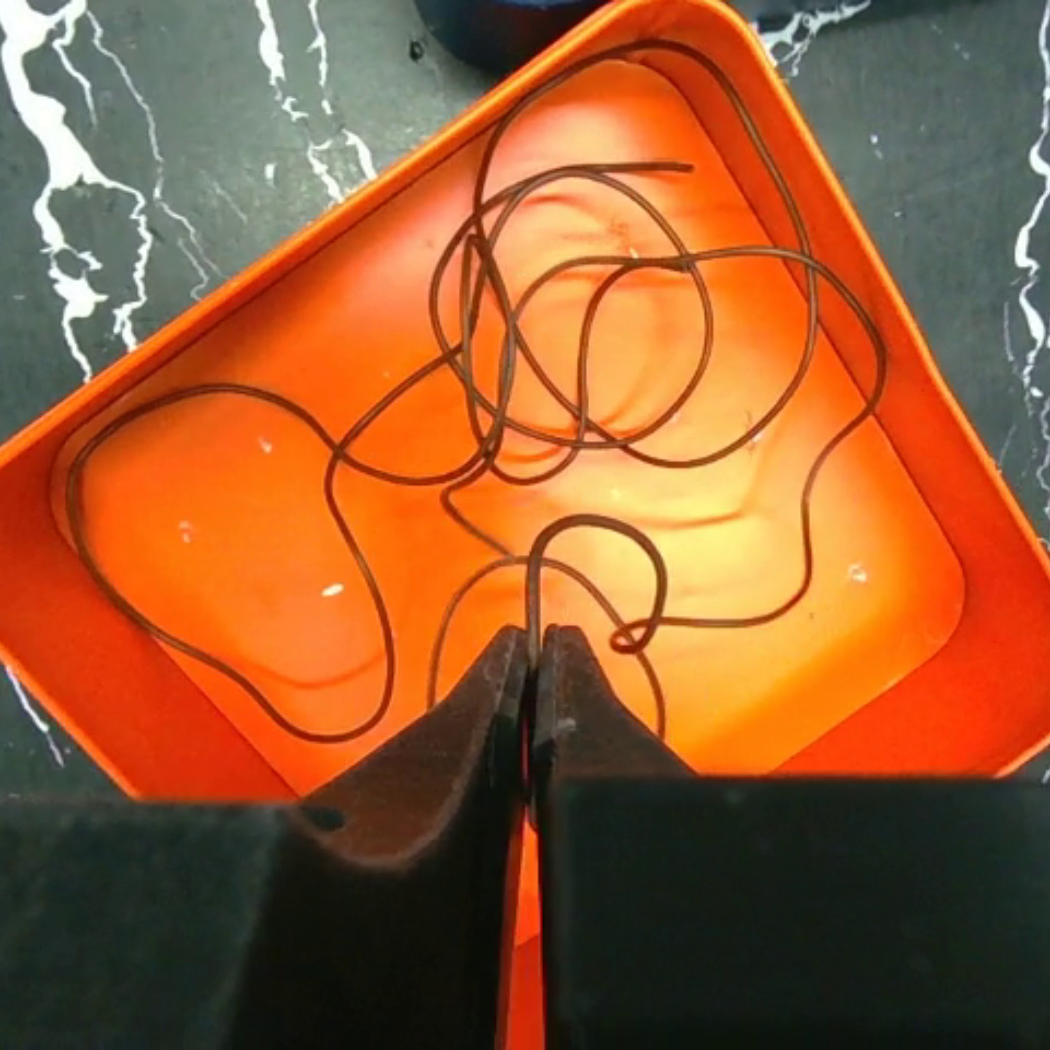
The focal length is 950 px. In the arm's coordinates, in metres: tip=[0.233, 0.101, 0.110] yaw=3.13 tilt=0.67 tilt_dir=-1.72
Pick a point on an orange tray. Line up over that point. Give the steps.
Orange tray: at (913, 677)
Where the gripper would land: (506, 523)
Offset right in the image ≈ 0.115 m
Offset up in the image ≈ -0.048 m
Image right, in the arm's axes = (cos(yaw), sin(yaw)) = (cos(3.13), sin(3.13)) = (-1.000, 0.012)
Image up, in the arm's axes = (-sin(yaw), cos(yaw)) = (-0.012, -1.000)
Move = offset right * image right + offset up * image up = 0.115 * (-1.000, 0.012) + (-0.048) * (-0.012, -1.000) = (-0.114, 0.049) m
Target = tip + move = (0.233, 0.101) + (-0.114, 0.049) = (0.119, 0.150) m
Length of the move = sqrt((-0.114)^2 + 0.049^2) = 0.124 m
Already lined up (within 0.02 m)? 0.124 >= 0.02, so no
